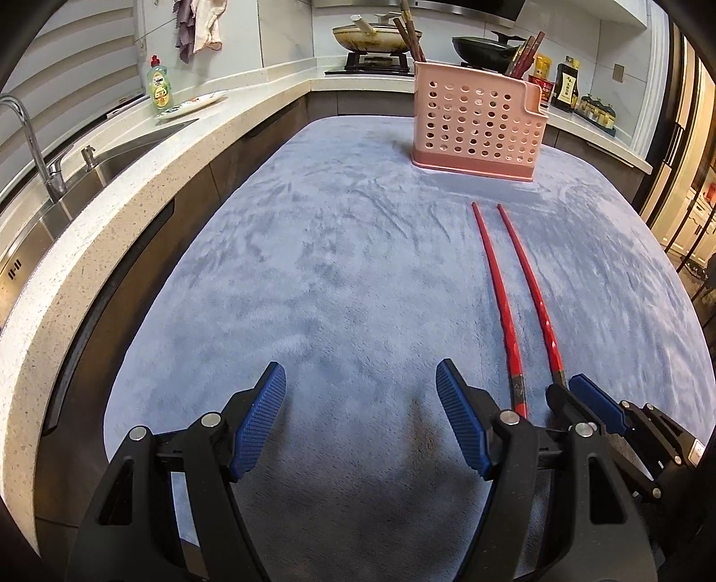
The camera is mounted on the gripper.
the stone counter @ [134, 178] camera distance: 0.223 m
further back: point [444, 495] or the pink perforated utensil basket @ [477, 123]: the pink perforated utensil basket @ [477, 123]
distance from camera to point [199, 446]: 0.061 m
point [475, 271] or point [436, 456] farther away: point [475, 271]
